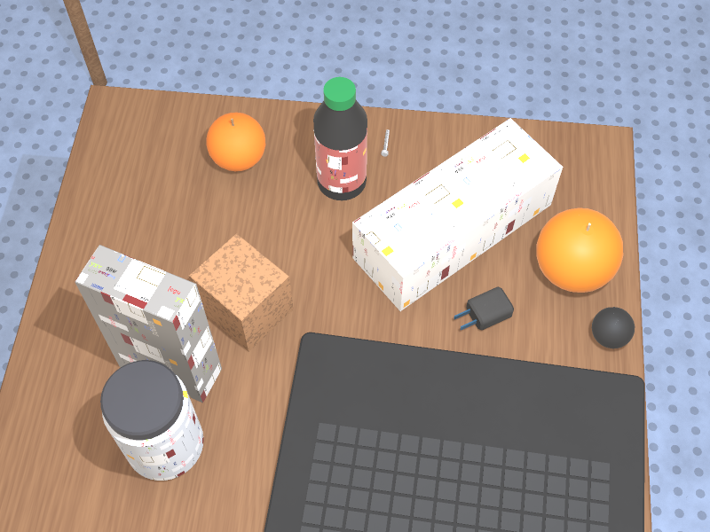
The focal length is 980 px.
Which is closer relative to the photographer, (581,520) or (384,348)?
(581,520)

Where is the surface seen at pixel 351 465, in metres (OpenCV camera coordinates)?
(-0.003, 0.179, 0.876)

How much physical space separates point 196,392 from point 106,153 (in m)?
0.31

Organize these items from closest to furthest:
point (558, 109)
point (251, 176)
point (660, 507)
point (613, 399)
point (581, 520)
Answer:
1. point (581, 520)
2. point (613, 399)
3. point (251, 176)
4. point (660, 507)
5. point (558, 109)

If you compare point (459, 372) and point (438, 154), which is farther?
point (438, 154)

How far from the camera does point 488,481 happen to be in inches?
34.17

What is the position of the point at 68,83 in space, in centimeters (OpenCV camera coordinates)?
(-58.1, -37.0, 199.0)

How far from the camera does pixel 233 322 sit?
2.973 ft

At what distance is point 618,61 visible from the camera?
2.02 m

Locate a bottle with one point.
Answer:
[341, 141]

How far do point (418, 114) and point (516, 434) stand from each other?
0.38 metres

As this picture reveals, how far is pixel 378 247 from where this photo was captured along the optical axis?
918 mm

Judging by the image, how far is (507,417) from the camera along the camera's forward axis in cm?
89.8

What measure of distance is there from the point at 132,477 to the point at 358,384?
22.1 cm

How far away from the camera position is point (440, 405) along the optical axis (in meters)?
0.90

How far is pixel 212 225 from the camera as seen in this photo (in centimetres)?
101.4

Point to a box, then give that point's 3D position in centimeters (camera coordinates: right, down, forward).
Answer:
[454, 213], at (9.5, -5.0, 93.7)

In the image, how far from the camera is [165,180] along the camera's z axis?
3.417ft

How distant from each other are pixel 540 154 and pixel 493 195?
2.73 inches
